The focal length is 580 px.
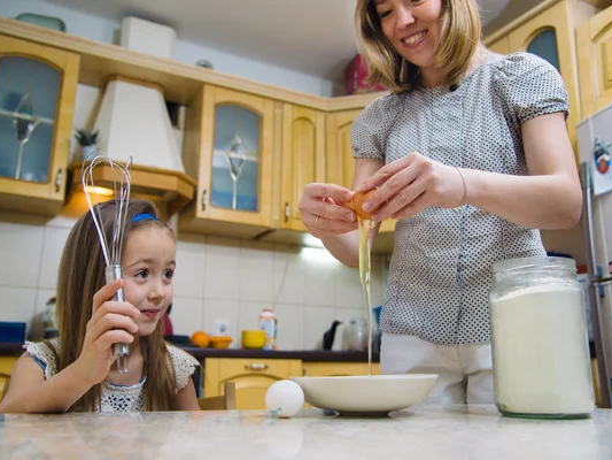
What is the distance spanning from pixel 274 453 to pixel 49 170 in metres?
2.40

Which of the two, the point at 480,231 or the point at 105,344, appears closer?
the point at 105,344

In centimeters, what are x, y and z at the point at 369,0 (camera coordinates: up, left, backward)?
(43, -12, -109)

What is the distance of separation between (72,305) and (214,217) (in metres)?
1.71

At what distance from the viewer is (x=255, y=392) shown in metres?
2.44

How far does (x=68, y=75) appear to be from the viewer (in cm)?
263

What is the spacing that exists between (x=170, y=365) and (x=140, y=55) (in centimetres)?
200

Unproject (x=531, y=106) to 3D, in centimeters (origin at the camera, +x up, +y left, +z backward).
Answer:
(19, -34, -87)

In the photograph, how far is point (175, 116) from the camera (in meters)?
3.11

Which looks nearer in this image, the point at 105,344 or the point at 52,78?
the point at 105,344

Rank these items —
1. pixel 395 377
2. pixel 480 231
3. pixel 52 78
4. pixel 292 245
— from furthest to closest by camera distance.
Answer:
pixel 292 245 > pixel 52 78 > pixel 480 231 > pixel 395 377

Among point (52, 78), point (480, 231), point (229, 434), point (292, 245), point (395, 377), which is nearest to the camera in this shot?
point (229, 434)

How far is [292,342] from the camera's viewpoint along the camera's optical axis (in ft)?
10.1

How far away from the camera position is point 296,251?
3.21 m

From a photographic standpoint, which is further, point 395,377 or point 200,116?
point 200,116

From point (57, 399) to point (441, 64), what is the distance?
78cm

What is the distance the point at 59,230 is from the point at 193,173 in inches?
26.6

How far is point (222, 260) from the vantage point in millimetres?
3012

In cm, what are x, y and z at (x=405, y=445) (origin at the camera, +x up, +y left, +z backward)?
(-15, -7, -39)

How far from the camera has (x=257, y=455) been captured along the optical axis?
36cm

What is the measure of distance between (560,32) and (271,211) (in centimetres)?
153

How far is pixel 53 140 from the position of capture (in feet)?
8.34

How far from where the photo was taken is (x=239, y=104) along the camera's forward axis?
9.87 ft
